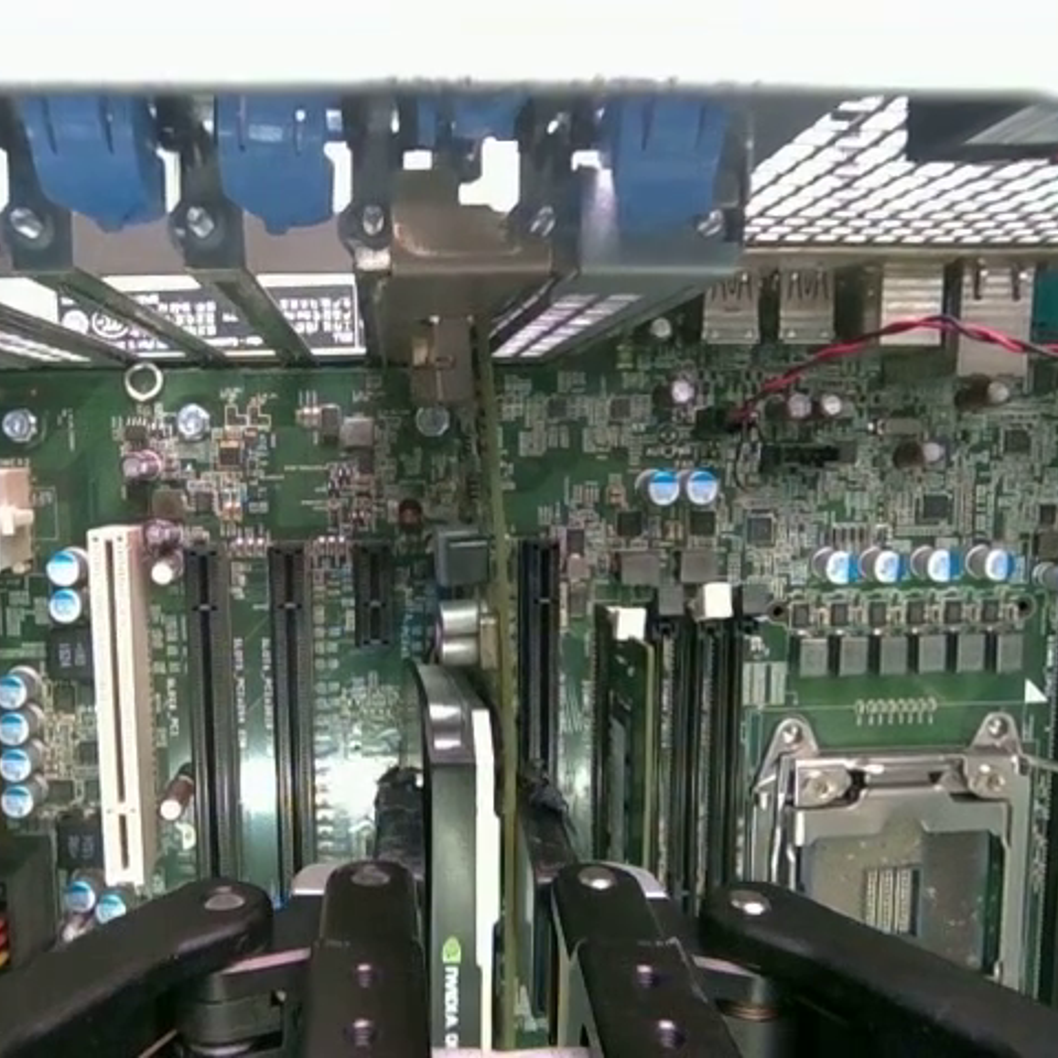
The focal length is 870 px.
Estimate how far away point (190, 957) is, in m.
0.087
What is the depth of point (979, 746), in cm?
22.8
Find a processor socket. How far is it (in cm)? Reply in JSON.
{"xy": [913, 838], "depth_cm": 22.8}
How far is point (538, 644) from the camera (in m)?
0.217
